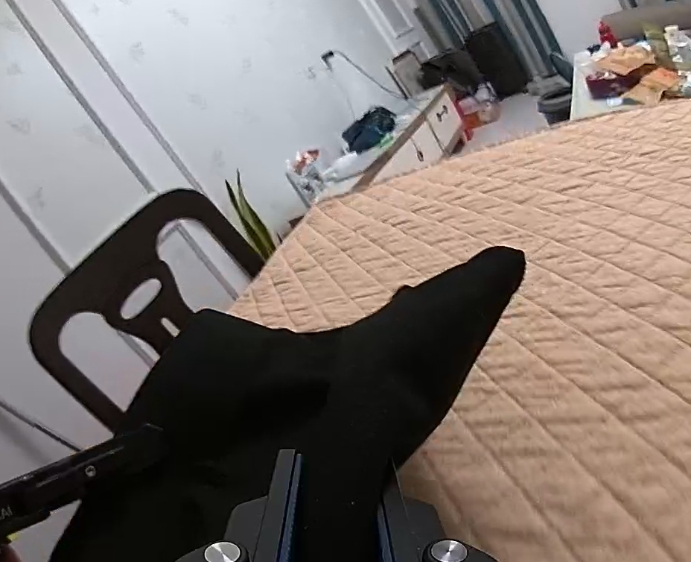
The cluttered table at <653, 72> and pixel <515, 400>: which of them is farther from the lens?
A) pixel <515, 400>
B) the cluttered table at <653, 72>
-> B) the cluttered table at <653, 72>
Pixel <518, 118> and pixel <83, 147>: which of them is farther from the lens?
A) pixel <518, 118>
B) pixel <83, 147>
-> A) pixel <518, 118>
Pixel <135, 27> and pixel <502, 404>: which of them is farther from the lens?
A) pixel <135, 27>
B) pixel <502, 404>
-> A) pixel <135, 27>
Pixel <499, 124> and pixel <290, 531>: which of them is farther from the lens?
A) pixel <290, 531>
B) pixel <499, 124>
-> B) pixel <499, 124>
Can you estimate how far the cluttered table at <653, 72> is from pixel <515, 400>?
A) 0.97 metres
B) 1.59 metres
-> B) 1.59 metres
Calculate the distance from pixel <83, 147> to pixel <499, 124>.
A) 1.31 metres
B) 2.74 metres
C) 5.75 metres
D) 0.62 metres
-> B) 2.74 metres
